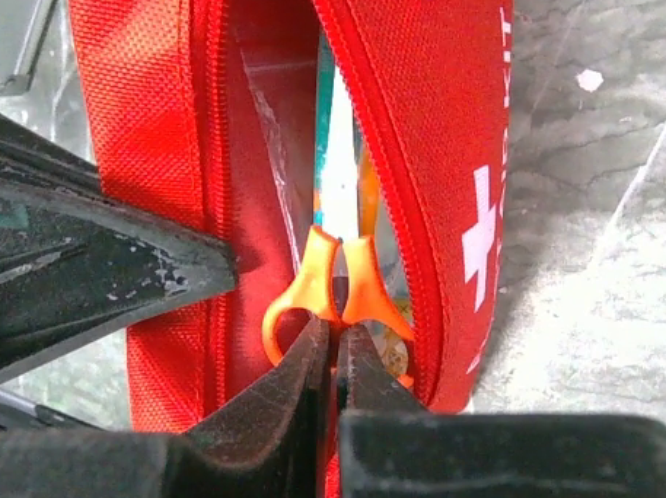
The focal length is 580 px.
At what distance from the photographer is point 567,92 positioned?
18.5 centimetres

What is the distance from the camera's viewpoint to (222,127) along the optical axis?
0.416 ft

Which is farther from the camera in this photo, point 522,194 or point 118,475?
point 522,194

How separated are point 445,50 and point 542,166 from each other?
87 millimetres

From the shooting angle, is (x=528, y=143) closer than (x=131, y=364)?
No

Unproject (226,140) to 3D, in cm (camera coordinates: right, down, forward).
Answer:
(-2.4, -2.4, 13.1)

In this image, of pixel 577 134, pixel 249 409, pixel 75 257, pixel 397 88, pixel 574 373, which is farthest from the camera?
pixel 574 373

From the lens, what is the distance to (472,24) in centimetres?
13.3

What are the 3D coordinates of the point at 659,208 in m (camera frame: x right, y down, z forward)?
(0.105, -0.013, 0.179)

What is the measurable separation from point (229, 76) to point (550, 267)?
13.3cm

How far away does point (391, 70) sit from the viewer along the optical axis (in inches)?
4.40

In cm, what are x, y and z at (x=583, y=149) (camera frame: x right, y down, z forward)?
(8.3, -3.3, 18.6)

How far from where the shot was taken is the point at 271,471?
0.06m

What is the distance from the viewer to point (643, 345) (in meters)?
0.19

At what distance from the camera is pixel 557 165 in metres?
0.19

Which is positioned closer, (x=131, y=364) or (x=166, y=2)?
(x=166, y=2)

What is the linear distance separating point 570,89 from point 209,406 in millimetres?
148

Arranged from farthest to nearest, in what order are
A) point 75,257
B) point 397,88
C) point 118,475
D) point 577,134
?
point 577,134 → point 75,257 → point 397,88 → point 118,475

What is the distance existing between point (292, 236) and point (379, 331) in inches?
1.46

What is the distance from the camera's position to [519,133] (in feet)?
0.64

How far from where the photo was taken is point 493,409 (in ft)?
0.77

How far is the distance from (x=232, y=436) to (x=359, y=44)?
7.3 cm

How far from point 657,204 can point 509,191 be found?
4.8 centimetres
